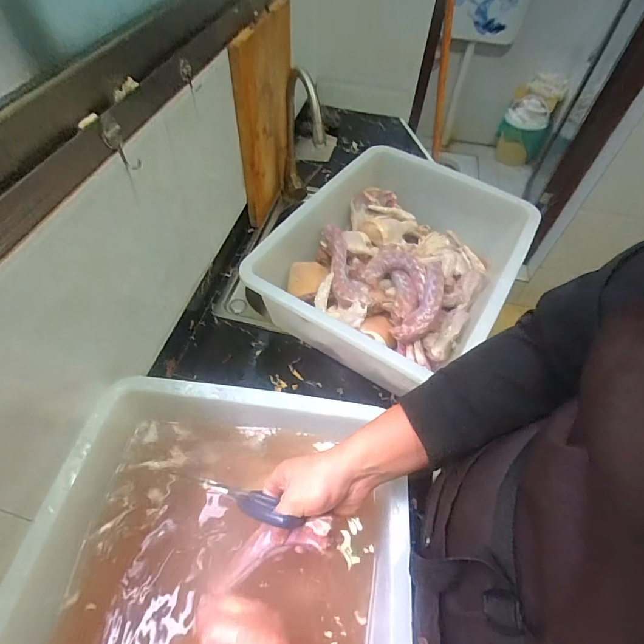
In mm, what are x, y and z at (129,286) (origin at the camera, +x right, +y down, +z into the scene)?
(-253, -47, 517)

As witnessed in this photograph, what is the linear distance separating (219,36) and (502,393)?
2.696 ft

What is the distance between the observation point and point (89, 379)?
0.463m

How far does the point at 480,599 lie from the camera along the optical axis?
0.259m

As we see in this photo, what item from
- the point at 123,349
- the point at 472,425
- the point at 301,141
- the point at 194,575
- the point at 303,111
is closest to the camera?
the point at 472,425

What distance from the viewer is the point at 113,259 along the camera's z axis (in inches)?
18.64

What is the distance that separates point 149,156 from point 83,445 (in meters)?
0.354

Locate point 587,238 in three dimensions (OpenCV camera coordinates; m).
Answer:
(0.892, -0.281, 1.329)

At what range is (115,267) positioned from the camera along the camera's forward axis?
1.574 feet

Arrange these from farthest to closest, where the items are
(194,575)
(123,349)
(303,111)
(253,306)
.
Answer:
(303,111) > (253,306) > (123,349) > (194,575)

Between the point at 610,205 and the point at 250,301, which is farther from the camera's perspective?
the point at 610,205

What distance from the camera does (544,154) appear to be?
151.4cm

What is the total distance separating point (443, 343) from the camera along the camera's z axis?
0.616 m

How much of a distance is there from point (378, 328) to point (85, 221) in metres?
0.433

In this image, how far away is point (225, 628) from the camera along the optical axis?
0.368 m

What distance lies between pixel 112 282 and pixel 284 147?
57.1 centimetres

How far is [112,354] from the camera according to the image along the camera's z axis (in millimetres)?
496

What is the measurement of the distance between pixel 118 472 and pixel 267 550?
0.231 m

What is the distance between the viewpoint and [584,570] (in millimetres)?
177

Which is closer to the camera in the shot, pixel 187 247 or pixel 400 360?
pixel 400 360

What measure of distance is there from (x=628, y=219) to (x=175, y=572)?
150.0cm

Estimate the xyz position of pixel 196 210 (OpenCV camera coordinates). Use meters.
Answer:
(-0.206, -0.183, 0.647)

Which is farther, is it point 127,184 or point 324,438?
point 324,438
